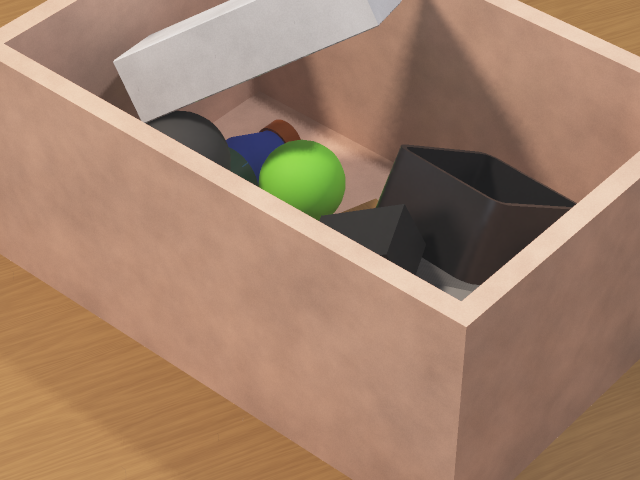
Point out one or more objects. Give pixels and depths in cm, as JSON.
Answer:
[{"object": "ball", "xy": [304, 177], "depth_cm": 124.9}]

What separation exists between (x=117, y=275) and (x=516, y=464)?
274 millimetres

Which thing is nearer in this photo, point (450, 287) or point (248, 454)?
point (248, 454)

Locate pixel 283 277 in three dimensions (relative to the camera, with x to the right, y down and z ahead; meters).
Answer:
(-0.021, 0.021, 1.101)

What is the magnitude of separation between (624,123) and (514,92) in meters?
0.084

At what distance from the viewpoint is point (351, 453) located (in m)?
1.147

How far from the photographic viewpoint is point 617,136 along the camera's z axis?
122.2 centimetres

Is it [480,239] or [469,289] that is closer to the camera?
[480,239]

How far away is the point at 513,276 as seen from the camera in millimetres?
1043

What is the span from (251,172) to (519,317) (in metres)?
0.308

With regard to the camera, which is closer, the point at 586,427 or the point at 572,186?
the point at 586,427

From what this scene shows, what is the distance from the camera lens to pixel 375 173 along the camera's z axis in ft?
4.500

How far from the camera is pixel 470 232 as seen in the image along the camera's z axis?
1.132m

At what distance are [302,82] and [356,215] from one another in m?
0.280

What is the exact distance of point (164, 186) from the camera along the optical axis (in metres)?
1.135

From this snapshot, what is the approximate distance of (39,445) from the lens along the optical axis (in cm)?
117.8

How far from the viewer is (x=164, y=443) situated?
1181 millimetres

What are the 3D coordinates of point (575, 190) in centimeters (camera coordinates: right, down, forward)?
(16.6, -3.2, 127.2)
